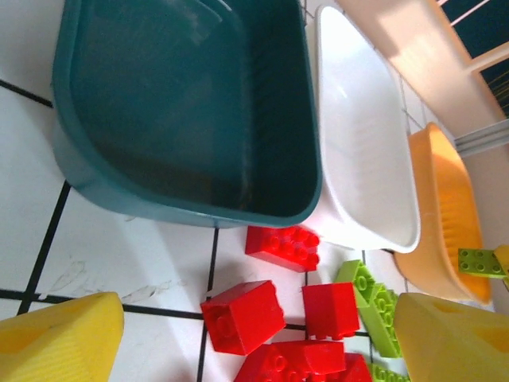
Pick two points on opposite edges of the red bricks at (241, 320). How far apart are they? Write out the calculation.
Physical size ≈ 4.8 cm
Endpoints: (209, 331), (280, 307)
Size in pixels = √((280 - 209)² + (331 - 307)²) = 75 px
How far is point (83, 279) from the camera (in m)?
0.161
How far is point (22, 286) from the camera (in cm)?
14.4
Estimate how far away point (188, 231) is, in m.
0.211
